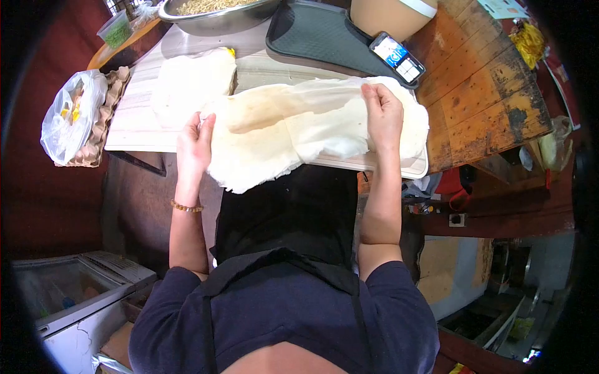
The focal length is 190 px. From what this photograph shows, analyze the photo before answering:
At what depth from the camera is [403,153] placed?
35.4 centimetres

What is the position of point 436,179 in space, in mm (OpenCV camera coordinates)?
(593, -31, 649)

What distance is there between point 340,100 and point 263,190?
37.2 centimetres

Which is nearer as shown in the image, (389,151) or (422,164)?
(389,151)

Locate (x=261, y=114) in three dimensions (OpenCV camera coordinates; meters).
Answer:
(-0.059, -0.127, 0.312)

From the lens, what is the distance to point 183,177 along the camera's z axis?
10.25 inches

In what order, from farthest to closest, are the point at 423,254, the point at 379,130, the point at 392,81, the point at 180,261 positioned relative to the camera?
the point at 423,254 > the point at 392,81 > the point at 180,261 > the point at 379,130

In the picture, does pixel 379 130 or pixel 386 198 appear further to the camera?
pixel 386 198

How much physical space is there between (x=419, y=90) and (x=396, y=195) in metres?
0.37

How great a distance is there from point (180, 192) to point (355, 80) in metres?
0.33

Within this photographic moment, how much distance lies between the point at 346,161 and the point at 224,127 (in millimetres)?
235

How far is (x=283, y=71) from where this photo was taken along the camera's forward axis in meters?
0.38

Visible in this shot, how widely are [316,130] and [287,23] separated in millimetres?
417

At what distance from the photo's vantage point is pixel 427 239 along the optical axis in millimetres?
1100

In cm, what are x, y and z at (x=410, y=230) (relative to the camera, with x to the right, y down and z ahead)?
(80.8, 30.3, 114.4)

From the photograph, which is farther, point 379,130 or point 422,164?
point 422,164

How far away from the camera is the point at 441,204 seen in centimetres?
88.7

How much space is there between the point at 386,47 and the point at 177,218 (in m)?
0.64

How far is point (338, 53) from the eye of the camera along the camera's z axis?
0.40 meters

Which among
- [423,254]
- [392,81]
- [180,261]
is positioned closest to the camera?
[180,261]

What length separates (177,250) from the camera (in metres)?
0.28

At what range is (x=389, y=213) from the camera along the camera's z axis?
0.31m

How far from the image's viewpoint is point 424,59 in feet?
1.23
